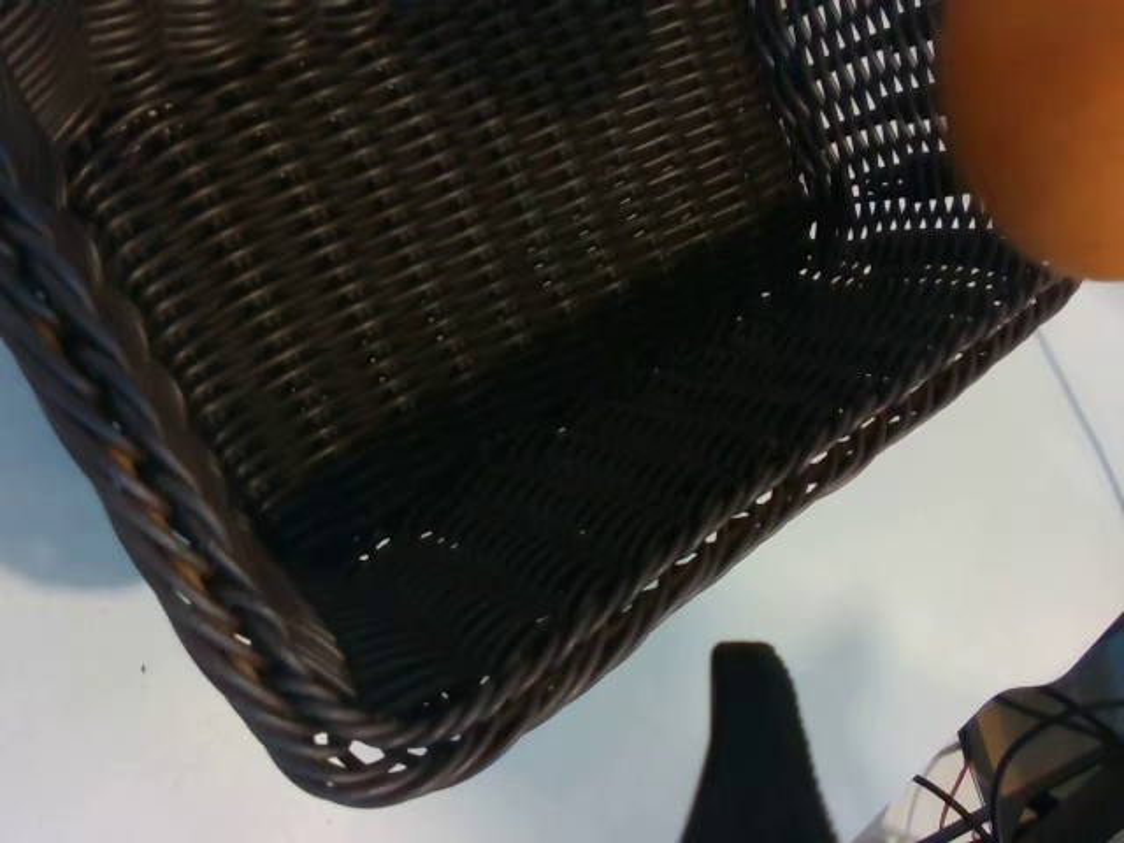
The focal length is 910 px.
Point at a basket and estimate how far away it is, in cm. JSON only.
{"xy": [439, 325], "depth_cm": 30.8}
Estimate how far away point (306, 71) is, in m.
0.277
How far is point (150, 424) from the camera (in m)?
0.187
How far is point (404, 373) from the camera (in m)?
0.302
